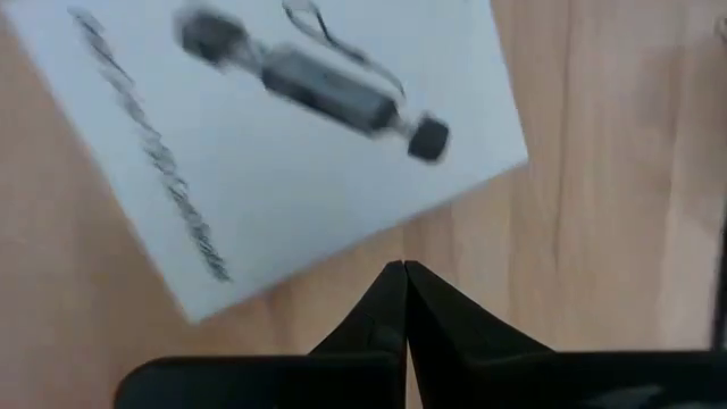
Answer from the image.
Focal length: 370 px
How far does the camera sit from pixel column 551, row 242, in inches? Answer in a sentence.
Looking through the camera, pixel column 551, row 242 is about 5.8 inches away.

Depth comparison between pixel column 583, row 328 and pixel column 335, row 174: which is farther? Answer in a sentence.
Comparing pixel column 335, row 174 and pixel column 583, row 328, the more distant object is pixel column 583, row 328.

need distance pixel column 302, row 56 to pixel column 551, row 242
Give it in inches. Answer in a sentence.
Measured point to point, pixel column 302, row 56 and pixel column 551, row 242 are 4.6 inches apart.

